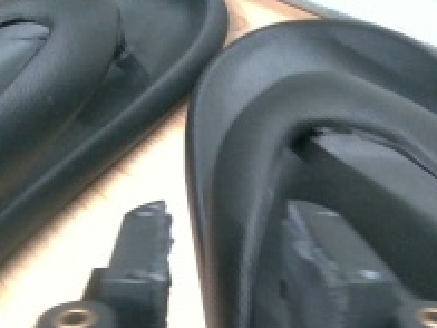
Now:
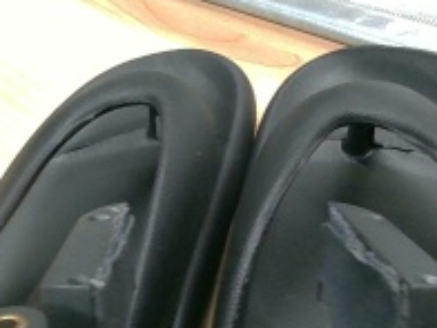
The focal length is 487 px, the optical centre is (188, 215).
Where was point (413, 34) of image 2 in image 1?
out of view
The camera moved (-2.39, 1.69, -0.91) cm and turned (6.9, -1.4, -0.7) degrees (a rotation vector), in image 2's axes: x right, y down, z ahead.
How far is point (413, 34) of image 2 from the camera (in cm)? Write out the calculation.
Same point in image 1: out of view, so can't triangulate
Depth by eye ≈ 23.9 cm
